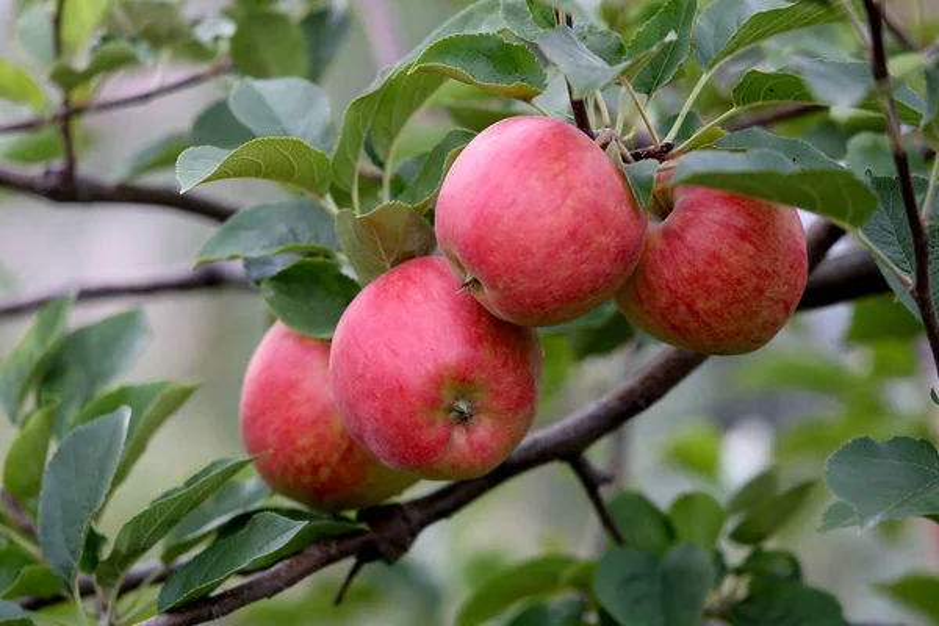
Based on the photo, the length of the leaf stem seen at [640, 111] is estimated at 3 cm.
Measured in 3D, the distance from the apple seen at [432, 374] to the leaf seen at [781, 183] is 14 cm.
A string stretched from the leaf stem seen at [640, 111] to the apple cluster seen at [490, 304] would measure 8 cm.
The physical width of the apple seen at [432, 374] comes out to 8 cm.
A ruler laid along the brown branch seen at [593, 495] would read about 4 cm.
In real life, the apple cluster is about 20 cm long.
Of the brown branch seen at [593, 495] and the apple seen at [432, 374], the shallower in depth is the apple.
